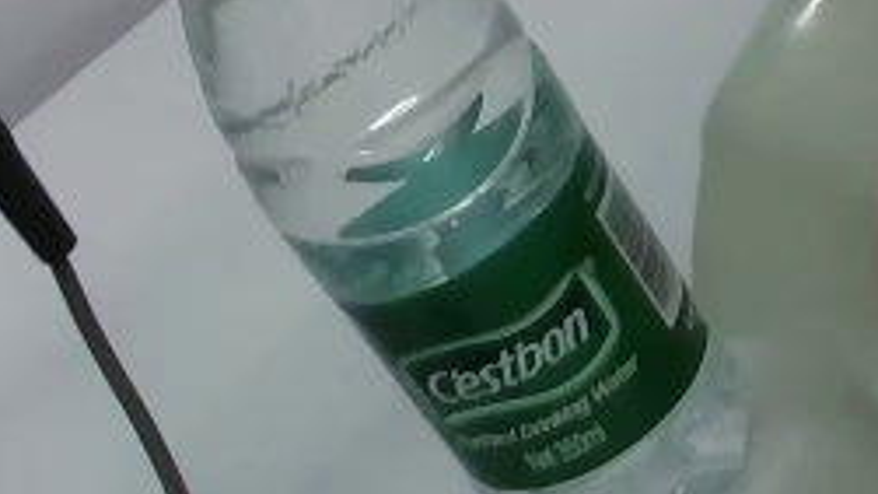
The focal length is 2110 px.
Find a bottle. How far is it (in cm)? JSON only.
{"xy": [421, 159], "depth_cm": 37.1}
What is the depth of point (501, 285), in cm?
38.5
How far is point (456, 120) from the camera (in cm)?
37.1
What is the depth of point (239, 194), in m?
0.654
